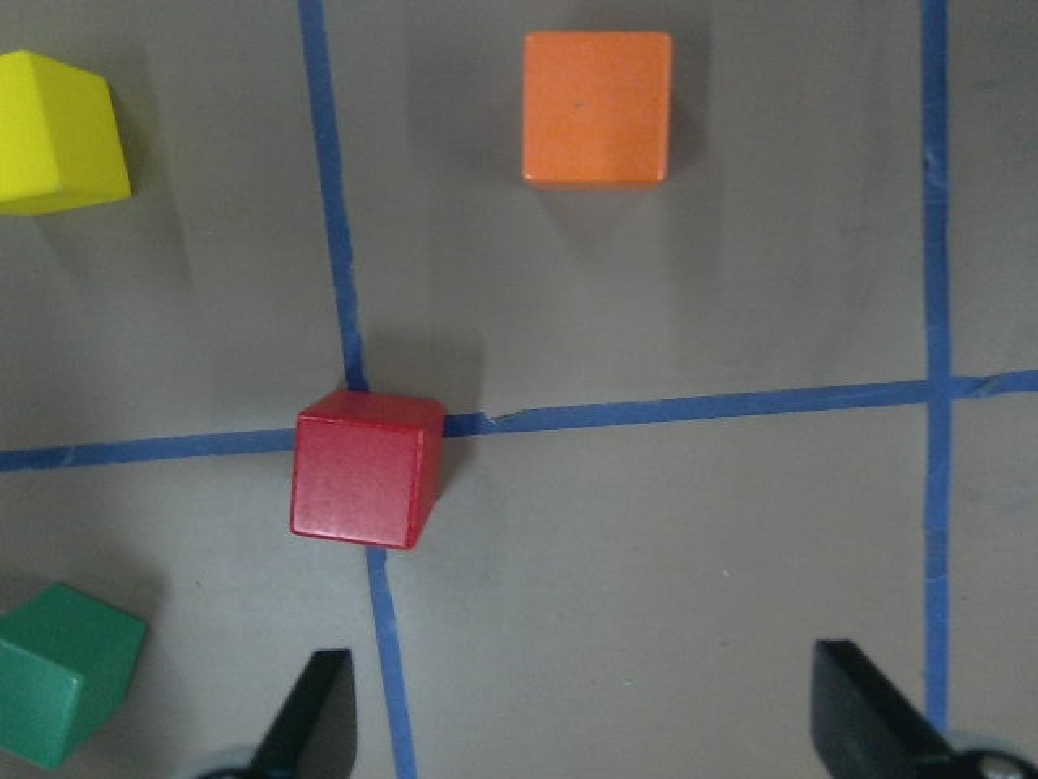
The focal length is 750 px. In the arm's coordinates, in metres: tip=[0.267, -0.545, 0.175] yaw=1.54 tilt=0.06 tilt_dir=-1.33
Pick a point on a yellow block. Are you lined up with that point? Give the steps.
Yellow block: pixel (62, 163)
Where the gripper would land: (575, 476)
Gap right in the picture ≈ -0.188 m
Gap up in the picture ≈ 0.131 m
Picture right, in the arm's axes = (cos(yaw), sin(yaw)) = (cos(1.54), sin(1.54)) = (0.031, 1.000)
Picture up, in the arm's axes = (-sin(yaw), cos(yaw)) = (-1.000, 0.031)
Move = gap right × picture right + gap up × picture up = -0.188 × (0.031, 1.000) + 0.131 × (-1.000, 0.031) = (-0.137, -0.184) m
New position = tip + move = (0.267, -0.545) + (-0.137, -0.184) = (0.130, -0.729) m
Distance to move = √((-0.137)² + (-0.184)²) = 0.229 m
Lined up (within 0.02 m)? 0.229 ≥ 0.02, so no
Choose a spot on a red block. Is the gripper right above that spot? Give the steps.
Red block: pixel (365, 474)
Where the gripper would land: (575, 476)
Gap right in the picture ≈ -0.078 m
Gap up in the picture ≈ 0.013 m
Picture right, in the arm's axes = (cos(yaw), sin(yaw)) = (cos(1.54), sin(1.54)) = (0.031, 1.000)
Picture up, in the arm's axes = (-sin(yaw), cos(yaw)) = (-1.000, 0.031)
Move = gap right × picture right + gap up × picture up = -0.078 × (0.031, 1.000) + 0.013 × (-1.000, 0.031) = (-0.015, -0.078) m
New position = tip + move = (0.267, -0.545) + (-0.015, -0.078) = (0.252, -0.623) m
Distance to move = √((-0.015)² + (-0.078)²) = 0.079 m
Lined up (within 0.02 m)? 0.079 ≥ 0.02, so no
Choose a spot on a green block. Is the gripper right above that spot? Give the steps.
Green block: pixel (70, 648)
Where the gripper would land: (575, 476)
Gap right in the picture ≈ -0.219 m
Gap up in the picture ≈ -0.069 m
Picture right, in the arm's axes = (cos(yaw), sin(yaw)) = (cos(1.54), sin(1.54)) = (0.031, 1.000)
Picture up, in the arm's axes = (-sin(yaw), cos(yaw)) = (-1.000, 0.031)
Move = gap right × picture right + gap up × picture up = -0.219 × (0.031, 1.000) + (-0.069) × (-1.000, 0.031) = (0.062, -0.221) m
New position = tip + move = (0.267, -0.545) + (0.062, -0.221) = (0.329, -0.766) m
Distance to move = √(0.062² + (-0.221)²) = 0.230 m
Lined up (within 0.02 m)? 0.230 ≥ 0.02, so no
